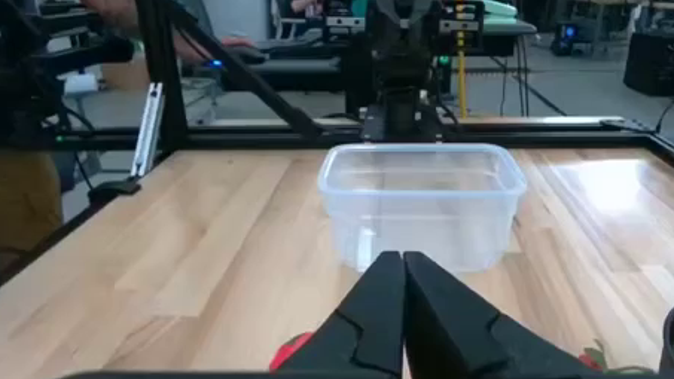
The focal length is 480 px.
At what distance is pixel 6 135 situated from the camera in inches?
30.72

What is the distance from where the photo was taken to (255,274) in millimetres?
441

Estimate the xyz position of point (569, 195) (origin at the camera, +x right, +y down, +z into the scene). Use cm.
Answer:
(27.8, 0.7, 55.9)

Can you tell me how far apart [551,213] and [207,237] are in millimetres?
371

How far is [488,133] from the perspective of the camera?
2.480ft

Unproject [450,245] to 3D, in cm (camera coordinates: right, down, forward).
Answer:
(9.6, 4.8, 40.4)

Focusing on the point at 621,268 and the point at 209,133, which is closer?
the point at 621,268

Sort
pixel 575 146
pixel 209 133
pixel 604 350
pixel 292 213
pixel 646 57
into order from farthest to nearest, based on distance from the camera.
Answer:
pixel 646 57
pixel 209 133
pixel 575 146
pixel 292 213
pixel 604 350

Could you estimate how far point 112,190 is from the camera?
0.627m

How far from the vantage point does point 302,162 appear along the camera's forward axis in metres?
0.708

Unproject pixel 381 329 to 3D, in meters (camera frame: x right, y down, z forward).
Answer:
(0.006, 0.020, 0.068)

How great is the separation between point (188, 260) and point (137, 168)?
0.925 feet

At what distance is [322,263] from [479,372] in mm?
394

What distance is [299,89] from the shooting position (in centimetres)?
117.1

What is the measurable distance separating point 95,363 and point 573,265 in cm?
39.5

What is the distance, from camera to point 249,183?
644mm

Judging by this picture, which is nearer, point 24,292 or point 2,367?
point 2,367

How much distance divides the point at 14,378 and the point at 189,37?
51.8cm

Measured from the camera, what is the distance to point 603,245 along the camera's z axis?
1.475 ft

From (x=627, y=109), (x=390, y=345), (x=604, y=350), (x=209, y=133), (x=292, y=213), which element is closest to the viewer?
(x=390, y=345)

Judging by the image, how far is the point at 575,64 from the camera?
198.09 inches

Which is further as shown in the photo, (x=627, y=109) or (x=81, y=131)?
(x=627, y=109)

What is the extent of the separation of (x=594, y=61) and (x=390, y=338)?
19.474ft
